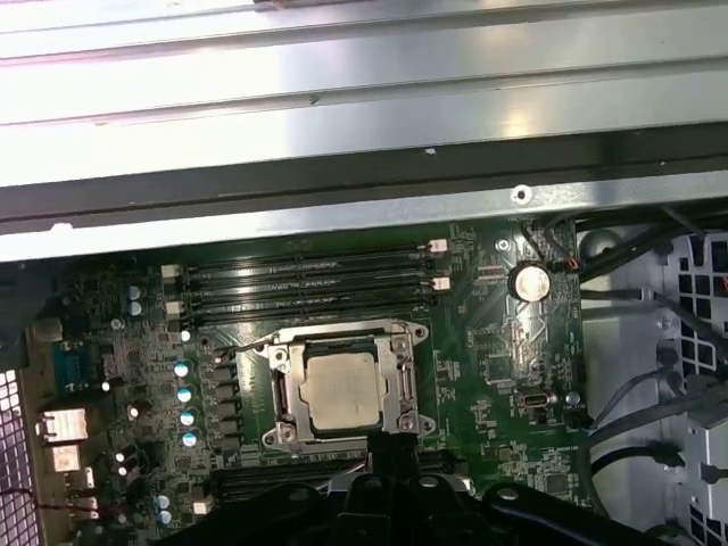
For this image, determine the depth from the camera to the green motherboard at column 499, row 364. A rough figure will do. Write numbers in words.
twenty-seven centimetres
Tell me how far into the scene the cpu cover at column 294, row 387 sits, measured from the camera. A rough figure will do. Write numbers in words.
twenty-six centimetres
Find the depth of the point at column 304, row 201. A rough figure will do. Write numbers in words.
eleven centimetres
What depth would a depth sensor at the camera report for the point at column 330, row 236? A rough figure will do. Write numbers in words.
twenty-six centimetres
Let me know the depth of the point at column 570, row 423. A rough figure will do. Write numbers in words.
twenty-six centimetres
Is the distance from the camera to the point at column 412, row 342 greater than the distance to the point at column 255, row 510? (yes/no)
yes
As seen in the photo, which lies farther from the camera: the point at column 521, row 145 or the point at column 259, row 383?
the point at column 259, row 383
